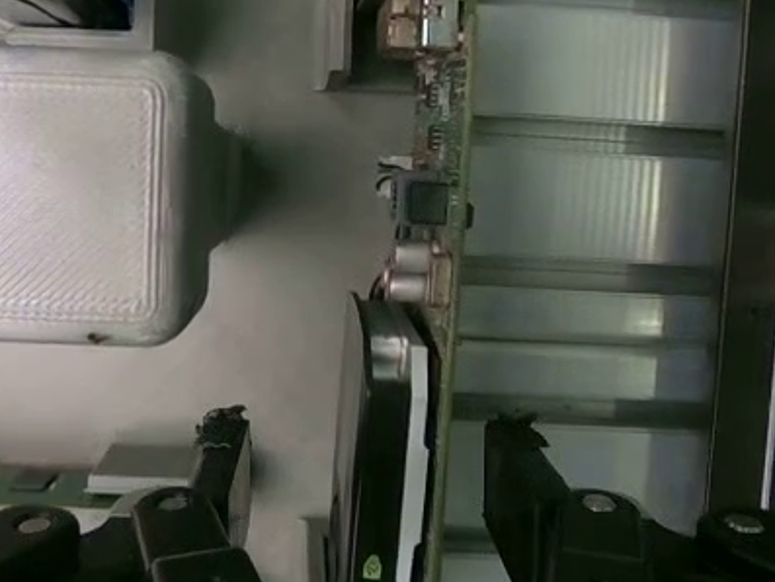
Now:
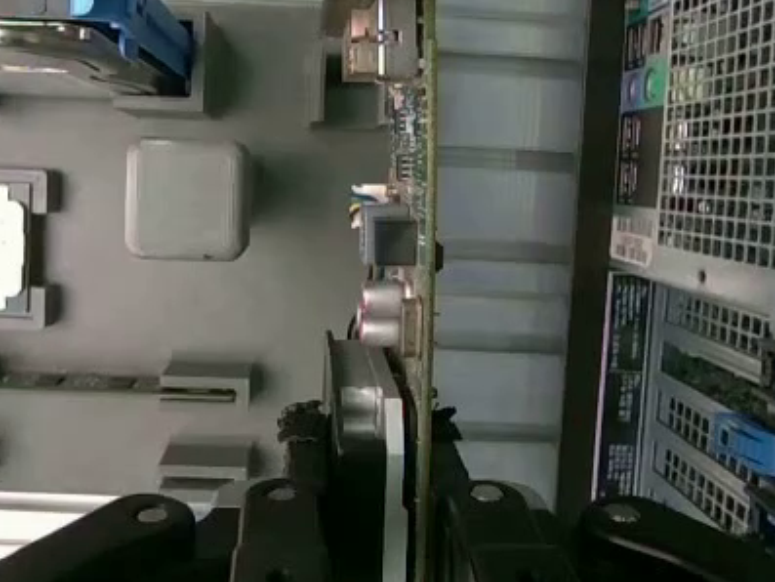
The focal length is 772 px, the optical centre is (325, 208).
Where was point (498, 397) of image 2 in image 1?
hidden
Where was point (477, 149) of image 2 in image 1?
[573, 124]
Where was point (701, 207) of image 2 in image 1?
out of view
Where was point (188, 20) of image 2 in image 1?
out of view
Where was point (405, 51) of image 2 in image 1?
moved
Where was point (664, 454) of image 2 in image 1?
out of view
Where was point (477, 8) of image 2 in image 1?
out of view
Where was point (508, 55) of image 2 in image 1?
out of view
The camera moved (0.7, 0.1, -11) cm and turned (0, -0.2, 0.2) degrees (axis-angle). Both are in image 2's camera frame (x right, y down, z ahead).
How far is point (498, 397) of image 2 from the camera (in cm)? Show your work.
In image 1: hidden, so can't triangulate
Depth by eye ≈ 33.3 cm
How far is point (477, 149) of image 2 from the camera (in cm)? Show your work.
In image 1: (573, 124)
Lens distortion: small
With the camera's turn undone = (573, 124) rotated by (0, 0.2, -0.2) degrees = (576, 123)
Parallax in x = 576 - 477 = 99 px
Pixels from centre = 576 - 325 = 251 px
Depth = (focal length · move right - pixels from centre · move ahead) / parallax = (772 · 0.7 - 251 · (-11)) / 99 = (540.4 - (-2761)) / 99 = 3301.4 / 99 = 33.3 cm
